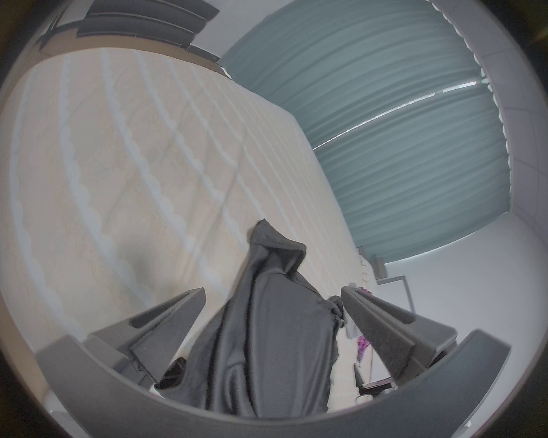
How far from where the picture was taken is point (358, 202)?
4.742ft

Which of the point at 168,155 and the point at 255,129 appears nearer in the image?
the point at 168,155

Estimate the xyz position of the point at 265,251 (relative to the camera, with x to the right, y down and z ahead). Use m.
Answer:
(-0.014, 0.053, 0.238)

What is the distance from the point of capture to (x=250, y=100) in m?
0.467

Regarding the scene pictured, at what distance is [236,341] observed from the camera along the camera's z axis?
0.153 m

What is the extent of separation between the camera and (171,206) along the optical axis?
0.503 ft

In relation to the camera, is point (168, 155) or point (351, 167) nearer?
point (168, 155)

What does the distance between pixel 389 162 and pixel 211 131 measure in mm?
1572

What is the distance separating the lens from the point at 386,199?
4.280 ft

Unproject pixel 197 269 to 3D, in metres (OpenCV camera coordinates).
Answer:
(-0.089, 0.059, 0.155)

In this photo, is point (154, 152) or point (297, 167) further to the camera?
point (297, 167)

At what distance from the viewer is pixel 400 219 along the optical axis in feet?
4.334

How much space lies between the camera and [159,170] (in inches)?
5.88

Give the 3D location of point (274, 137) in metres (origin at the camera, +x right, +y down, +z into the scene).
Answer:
(0.005, -0.300, 0.505)

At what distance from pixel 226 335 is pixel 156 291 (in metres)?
0.092

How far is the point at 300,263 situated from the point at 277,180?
24.0 cm

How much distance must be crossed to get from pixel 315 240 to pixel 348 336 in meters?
0.451

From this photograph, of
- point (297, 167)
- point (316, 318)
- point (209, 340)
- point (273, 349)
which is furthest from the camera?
point (297, 167)

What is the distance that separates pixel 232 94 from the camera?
0.365 meters

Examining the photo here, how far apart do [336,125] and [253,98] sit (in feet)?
3.405

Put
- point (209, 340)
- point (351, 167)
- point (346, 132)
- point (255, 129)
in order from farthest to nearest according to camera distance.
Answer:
1. point (351, 167)
2. point (346, 132)
3. point (255, 129)
4. point (209, 340)

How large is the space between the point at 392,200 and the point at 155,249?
5.924 ft

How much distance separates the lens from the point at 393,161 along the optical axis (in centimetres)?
112.0
